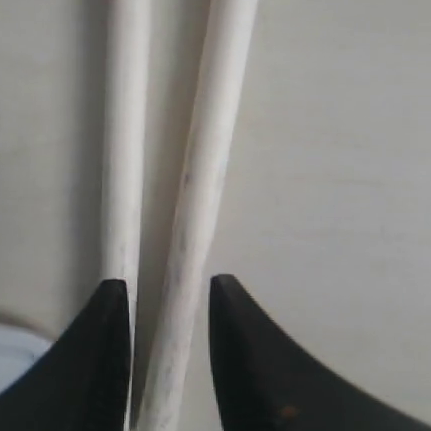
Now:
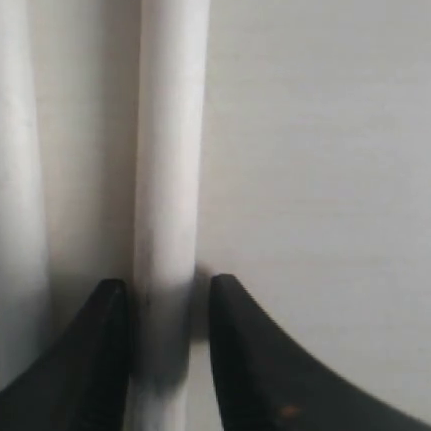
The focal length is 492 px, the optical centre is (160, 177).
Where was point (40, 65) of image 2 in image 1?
[156, 18]
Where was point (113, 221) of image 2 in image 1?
[191, 135]
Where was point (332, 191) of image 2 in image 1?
[352, 129]
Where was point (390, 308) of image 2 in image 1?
[386, 222]
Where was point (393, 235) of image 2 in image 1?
[394, 167]
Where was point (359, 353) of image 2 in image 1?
[359, 254]
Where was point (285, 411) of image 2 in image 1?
on the gripper
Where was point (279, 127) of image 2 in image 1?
[319, 78]
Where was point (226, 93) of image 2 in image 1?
[284, 50]
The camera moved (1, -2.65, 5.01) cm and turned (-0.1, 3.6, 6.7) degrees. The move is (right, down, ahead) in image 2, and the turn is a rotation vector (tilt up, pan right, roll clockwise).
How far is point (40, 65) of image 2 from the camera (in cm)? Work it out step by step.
In image 1: (156, 18)
Lens distortion: small
Corrected for the turn = (156, 18) rotated by (0.1, -3.6, -6.7) degrees = (106, 20)
Shift in x = 106 − 40 = 66 px
Pixels from centre = 106 − 160 = -54 px
Depth = (focal length × move right − pixels from centre × move ahead) ÷ shift = (492 × 1 − (-54) × 5.01) ÷ 66 = (492 − (-270.54)) ÷ 66 = 762.54 ÷ 66 = 11.6 cm
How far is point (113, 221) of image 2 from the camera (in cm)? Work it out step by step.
In image 1: (191, 135)
Lens distortion: small
Corrected for the turn = (191, 135) rotated by (0.1, -3.6, -6.7) degrees = (155, 133)
Shift in y = 133 − 221 = -88 px
Pixels from centre = 133 − 177 = -44 px
Depth = (focal length × move down − pixels from centre × move ahead) ÷ shift = (492 × (-2.65) − (-44) × 5.01) ÷ (-88) = (-1303.8 − (-220.44)) ÷ (-88) = -1083.36 ÷ (-88) = 12.3 cm
